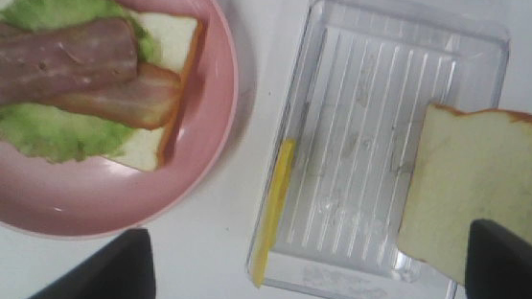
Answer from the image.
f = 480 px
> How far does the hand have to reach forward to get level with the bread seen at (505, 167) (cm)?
12.5 centimetres
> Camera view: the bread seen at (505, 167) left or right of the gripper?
Right
